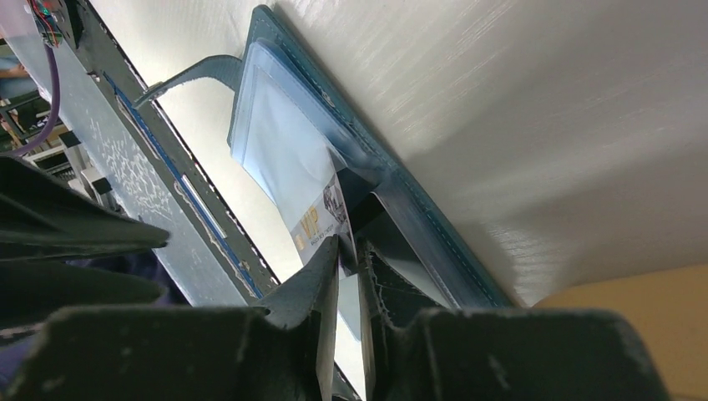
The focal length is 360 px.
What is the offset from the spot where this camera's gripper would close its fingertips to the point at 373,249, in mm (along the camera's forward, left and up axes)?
(-24, -9, 0)

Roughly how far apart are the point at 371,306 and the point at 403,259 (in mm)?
63

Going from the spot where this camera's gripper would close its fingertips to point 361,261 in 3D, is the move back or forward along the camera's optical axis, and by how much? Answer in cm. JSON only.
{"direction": "back", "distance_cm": 2.5}

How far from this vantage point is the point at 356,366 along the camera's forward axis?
27.0 cm

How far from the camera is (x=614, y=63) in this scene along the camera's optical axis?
0.075 m

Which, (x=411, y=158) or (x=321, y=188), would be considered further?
(x=321, y=188)

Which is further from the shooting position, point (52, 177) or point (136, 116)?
point (136, 116)

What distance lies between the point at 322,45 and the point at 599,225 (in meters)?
0.104

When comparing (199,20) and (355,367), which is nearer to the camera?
(199,20)

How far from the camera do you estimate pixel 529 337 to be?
3.2 centimetres

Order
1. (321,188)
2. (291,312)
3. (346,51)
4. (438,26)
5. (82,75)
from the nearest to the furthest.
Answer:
1. (291,312)
2. (438,26)
3. (346,51)
4. (321,188)
5. (82,75)

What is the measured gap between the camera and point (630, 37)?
0.232 ft

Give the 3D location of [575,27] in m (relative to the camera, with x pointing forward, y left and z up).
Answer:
(0.076, -0.048, 0.037)

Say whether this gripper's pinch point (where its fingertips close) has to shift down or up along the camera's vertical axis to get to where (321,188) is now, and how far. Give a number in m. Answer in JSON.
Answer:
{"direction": "up", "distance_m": 0.022}

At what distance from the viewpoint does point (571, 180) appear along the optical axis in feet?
0.304

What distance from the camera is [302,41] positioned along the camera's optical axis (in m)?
0.135

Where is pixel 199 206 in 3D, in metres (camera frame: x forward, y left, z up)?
(0.341, 0.144, -0.005)

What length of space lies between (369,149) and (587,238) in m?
0.074

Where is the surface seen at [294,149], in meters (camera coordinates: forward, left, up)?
(0.160, 0.026, 0.023)

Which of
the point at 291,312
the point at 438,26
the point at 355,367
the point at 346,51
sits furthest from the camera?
the point at 355,367

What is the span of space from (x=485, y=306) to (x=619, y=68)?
0.283ft

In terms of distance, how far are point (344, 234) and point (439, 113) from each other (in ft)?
0.205

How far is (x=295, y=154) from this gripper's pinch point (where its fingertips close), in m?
0.046

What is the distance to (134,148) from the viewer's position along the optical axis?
399mm

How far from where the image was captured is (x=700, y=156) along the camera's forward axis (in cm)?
7.3

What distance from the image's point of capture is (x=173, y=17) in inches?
7.76

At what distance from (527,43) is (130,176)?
548 millimetres
